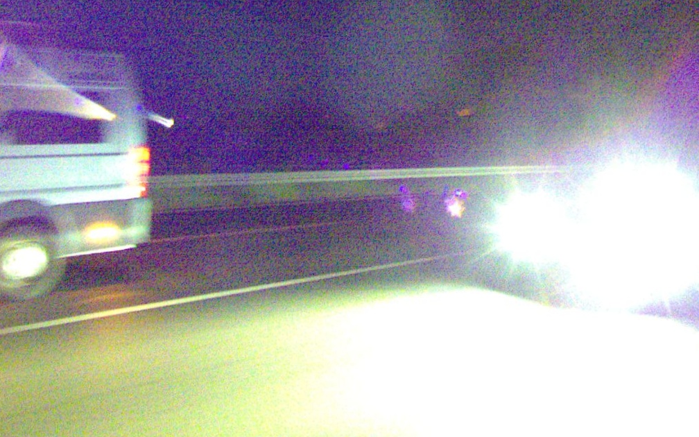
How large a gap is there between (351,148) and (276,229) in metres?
12.9

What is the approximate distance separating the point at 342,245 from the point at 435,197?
1053cm

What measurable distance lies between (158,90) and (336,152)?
1682 centimetres

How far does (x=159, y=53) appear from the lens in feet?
24.7

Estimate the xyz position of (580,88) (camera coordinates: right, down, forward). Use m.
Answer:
(14.01, -7.73, 43.52)

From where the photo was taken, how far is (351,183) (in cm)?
2203

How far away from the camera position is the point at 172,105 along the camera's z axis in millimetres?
7542

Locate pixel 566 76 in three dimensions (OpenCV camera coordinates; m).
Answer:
(12.64, -8.06, 41.54)

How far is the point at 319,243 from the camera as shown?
34.4 ft

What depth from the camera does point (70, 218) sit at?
276 inches

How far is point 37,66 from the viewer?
642 cm

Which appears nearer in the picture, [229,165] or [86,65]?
[86,65]

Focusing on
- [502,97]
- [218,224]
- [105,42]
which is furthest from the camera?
[502,97]

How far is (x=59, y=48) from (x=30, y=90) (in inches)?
22.0

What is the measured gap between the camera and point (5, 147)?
622cm

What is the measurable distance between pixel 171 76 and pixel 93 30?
107cm

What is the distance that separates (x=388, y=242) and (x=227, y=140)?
13955mm

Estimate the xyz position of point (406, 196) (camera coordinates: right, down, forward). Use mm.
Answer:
(1644, -636, 20808)

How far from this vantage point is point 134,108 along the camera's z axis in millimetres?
7199

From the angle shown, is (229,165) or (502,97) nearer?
(229,165)

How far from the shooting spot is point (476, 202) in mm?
18983

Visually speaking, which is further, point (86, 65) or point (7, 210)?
point (86, 65)

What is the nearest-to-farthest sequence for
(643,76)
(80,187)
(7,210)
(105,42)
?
(7,210), (80,187), (105,42), (643,76)
